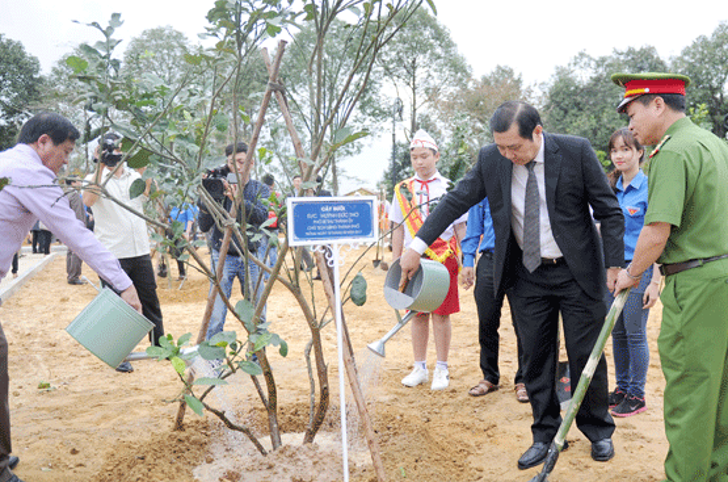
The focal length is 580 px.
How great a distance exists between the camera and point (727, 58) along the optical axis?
34.6 meters

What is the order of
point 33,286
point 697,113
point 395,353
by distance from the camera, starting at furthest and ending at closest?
point 697,113 > point 33,286 > point 395,353

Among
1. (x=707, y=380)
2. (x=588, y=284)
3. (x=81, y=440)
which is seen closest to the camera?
(x=707, y=380)

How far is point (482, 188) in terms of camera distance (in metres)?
3.15

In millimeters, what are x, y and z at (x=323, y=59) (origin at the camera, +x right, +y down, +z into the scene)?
(-187, -829, 2677)

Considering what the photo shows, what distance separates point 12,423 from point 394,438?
97.8 inches

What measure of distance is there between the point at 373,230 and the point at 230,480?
141 centimetres

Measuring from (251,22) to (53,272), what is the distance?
38.5ft

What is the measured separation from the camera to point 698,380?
2.27 metres

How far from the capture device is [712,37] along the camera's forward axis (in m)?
35.2

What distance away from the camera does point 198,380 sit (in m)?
2.23

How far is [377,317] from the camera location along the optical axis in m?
7.46

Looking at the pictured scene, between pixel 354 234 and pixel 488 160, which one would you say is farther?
pixel 488 160

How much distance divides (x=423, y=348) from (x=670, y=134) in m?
2.53

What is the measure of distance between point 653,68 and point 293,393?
38793 mm

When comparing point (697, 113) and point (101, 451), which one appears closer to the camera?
point (101, 451)

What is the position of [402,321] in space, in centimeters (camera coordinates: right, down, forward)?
(18, 37, 271)

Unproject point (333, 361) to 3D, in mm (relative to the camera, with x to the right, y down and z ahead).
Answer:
(-276, 1099, 5307)

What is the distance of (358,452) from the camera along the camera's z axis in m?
3.15

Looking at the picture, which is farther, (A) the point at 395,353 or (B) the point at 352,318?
(B) the point at 352,318

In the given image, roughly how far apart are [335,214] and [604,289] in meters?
1.51

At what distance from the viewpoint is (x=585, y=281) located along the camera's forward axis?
2911mm

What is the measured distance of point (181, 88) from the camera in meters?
2.62
